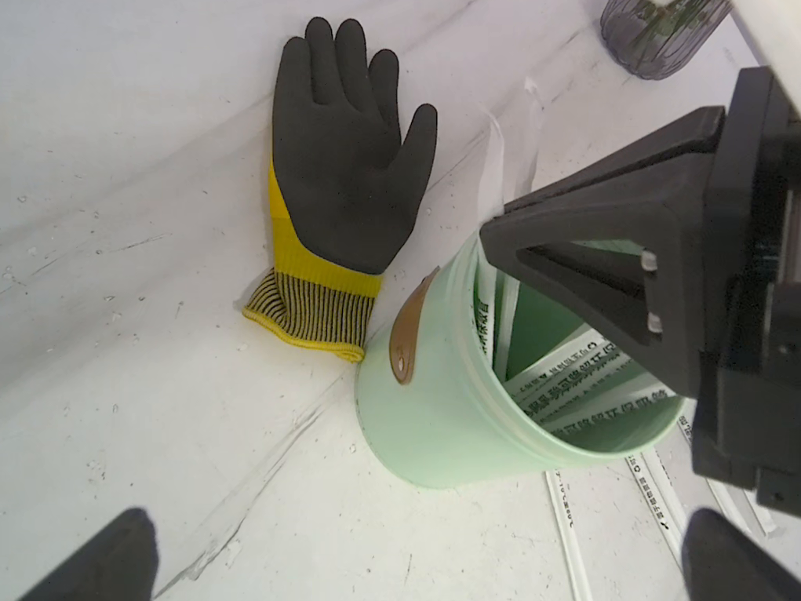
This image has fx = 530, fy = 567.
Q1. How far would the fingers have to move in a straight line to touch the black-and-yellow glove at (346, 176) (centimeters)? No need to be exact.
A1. 28cm

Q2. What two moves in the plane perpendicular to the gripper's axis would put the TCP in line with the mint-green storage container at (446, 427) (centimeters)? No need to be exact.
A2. right 1cm, down 8cm

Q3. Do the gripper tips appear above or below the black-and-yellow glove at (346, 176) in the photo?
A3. below

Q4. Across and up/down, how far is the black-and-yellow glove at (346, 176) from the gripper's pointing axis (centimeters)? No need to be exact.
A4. left 5cm, down 4cm

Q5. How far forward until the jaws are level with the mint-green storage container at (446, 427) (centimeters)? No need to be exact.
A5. 11cm

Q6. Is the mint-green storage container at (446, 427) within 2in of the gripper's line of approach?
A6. no

